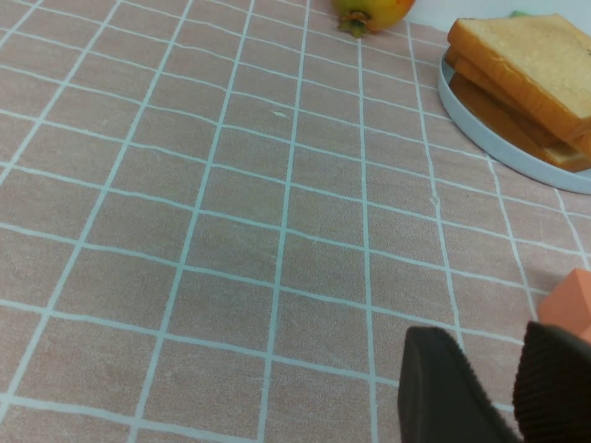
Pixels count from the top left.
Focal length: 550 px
By my estimate, the spot at (55, 351) is 8.7 inches from the camera.
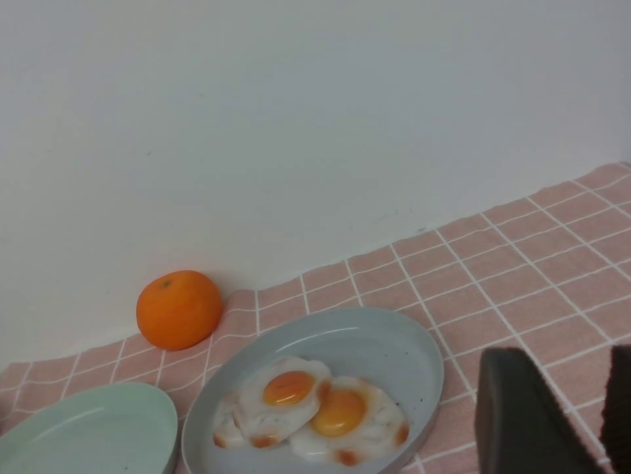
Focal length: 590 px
By my estimate, the spot at (146, 103) is 20.2 inches from the camera.
